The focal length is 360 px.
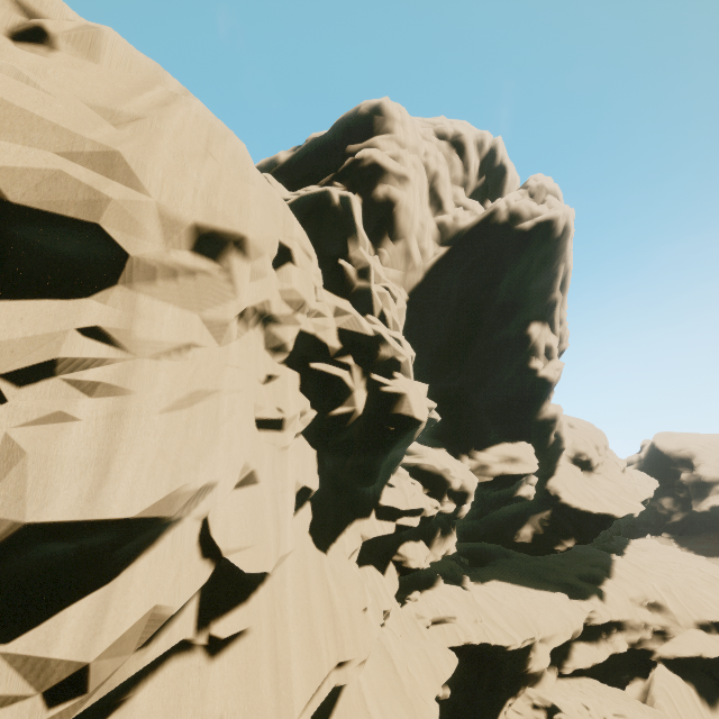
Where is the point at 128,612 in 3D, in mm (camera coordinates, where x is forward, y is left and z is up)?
(4914, 3156, -3463)

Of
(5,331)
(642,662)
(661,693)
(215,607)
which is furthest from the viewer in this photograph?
(642,662)

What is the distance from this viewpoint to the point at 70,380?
4.73 m

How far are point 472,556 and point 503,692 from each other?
1978 centimetres

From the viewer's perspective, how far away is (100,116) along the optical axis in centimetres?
570

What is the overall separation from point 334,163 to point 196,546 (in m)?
23.4

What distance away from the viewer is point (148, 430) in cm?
549

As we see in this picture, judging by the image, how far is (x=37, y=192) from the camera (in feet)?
14.0

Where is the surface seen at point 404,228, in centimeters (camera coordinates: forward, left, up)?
(2222, -281, 809)

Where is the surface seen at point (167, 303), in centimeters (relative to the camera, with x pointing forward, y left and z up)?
(628, 334, 97)

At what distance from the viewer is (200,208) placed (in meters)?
6.04

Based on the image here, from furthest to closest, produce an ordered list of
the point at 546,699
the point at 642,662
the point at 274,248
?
1. the point at 642,662
2. the point at 546,699
3. the point at 274,248

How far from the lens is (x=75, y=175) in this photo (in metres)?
4.51

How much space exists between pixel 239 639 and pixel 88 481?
4913mm

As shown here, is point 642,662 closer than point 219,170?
No

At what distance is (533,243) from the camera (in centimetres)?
2717

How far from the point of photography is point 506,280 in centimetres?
2816

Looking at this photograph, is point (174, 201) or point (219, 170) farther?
point (219, 170)

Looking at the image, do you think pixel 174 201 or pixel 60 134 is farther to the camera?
pixel 174 201

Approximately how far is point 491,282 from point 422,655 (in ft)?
76.1

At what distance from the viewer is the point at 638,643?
26.6 metres

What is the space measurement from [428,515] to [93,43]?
821 inches

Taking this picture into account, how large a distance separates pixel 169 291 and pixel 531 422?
105 feet
